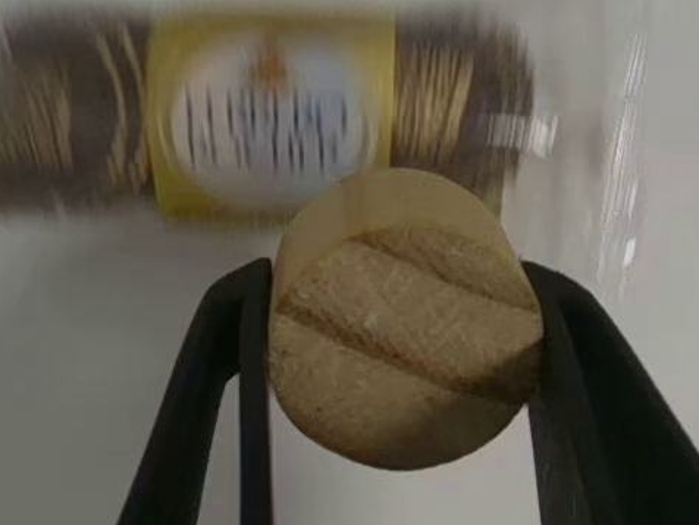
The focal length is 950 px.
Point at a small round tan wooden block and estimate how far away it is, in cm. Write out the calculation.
Pixel: (404, 319)
Edge pixels: (271, 311), (543, 329)
Span in the image = sqrt((543 - 271)**2 + (329 - 311)**2) = 273 px
Actual span ~ 3.2 cm
Distance = focal length * actual span / span in the image = 950 * 3.2 / 273 = 11.1 cm
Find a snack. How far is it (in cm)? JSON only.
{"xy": [262, 97], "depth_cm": 16.3}
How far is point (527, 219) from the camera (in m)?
0.192
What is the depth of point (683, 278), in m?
0.190
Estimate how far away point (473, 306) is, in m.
0.109
